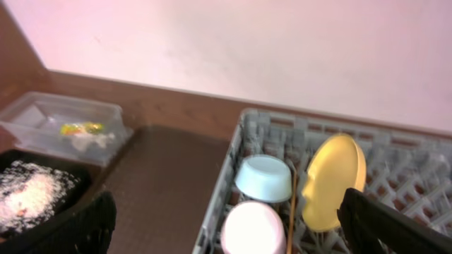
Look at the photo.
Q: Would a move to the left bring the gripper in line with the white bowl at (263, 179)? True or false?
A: false
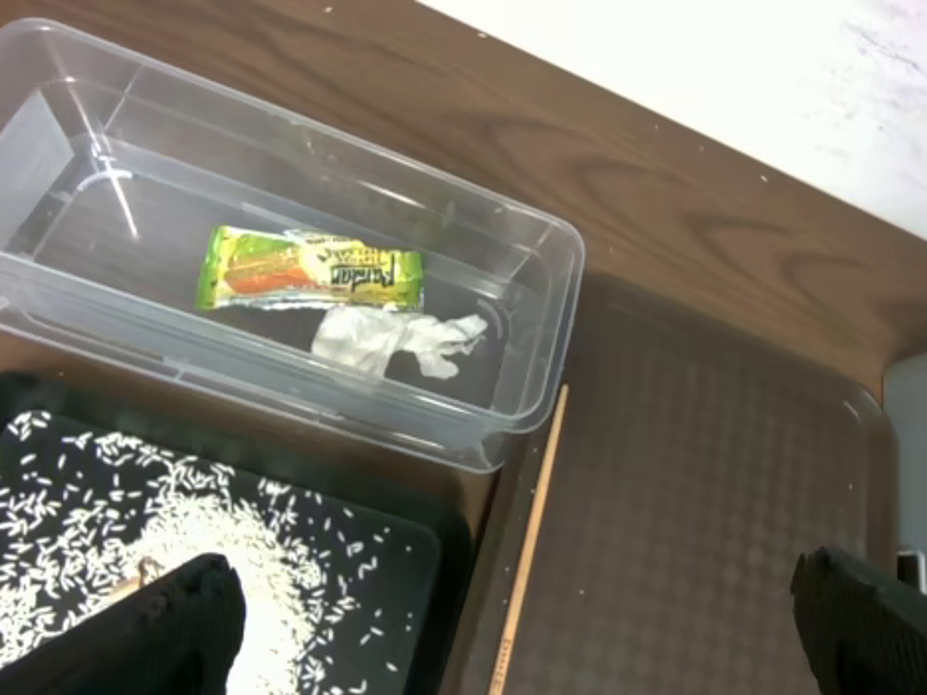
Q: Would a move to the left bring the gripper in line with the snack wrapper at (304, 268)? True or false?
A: true
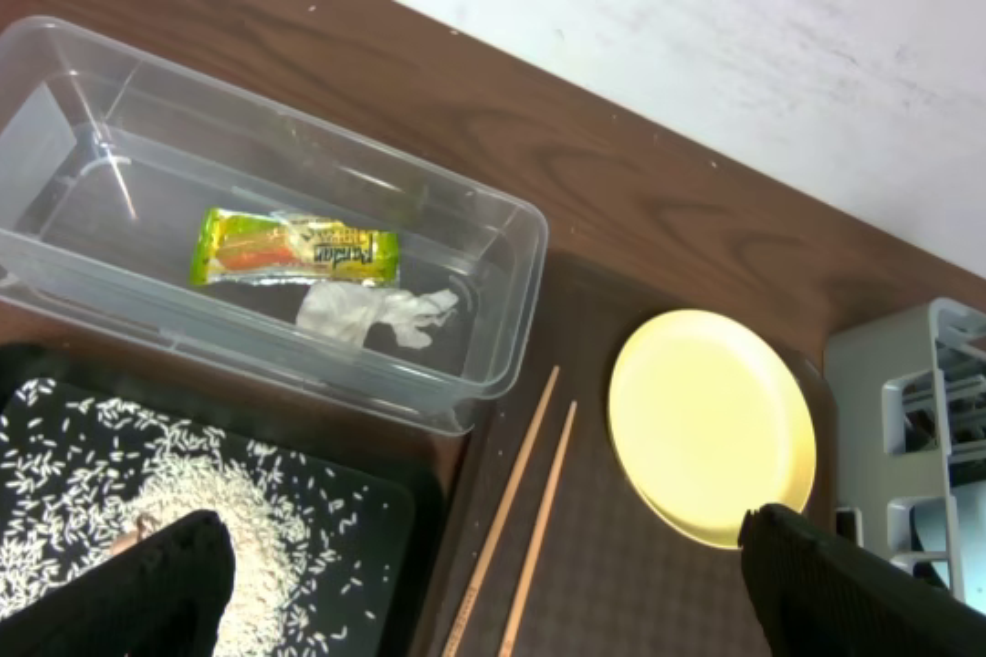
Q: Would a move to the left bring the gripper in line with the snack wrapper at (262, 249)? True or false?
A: true
